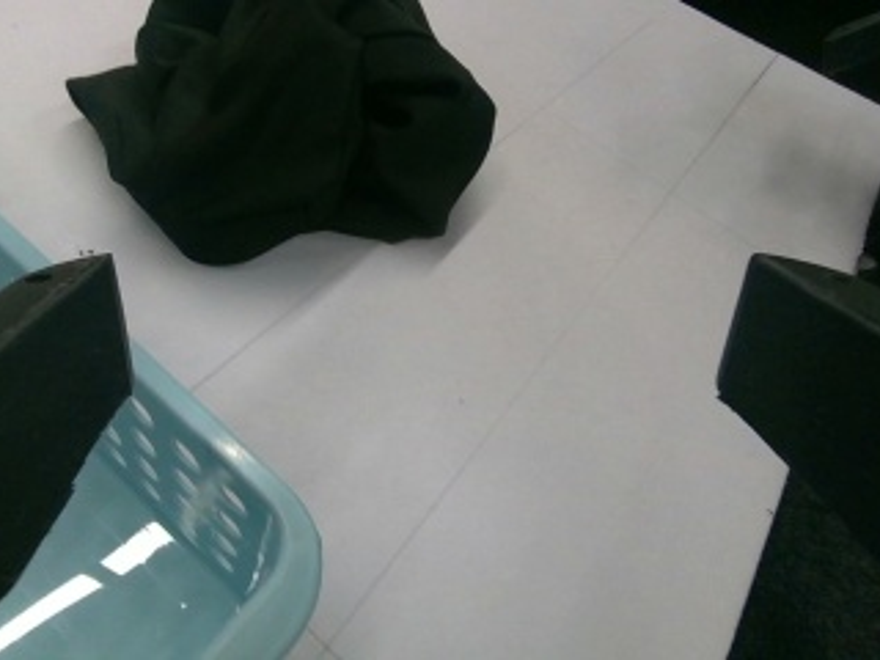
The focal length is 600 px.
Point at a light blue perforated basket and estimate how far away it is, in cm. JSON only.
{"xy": [171, 573], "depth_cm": 17.9}
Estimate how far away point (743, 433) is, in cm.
26.2
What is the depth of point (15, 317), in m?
0.066
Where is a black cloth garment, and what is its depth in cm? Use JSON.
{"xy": [292, 119], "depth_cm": 21.7}
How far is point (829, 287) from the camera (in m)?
0.075
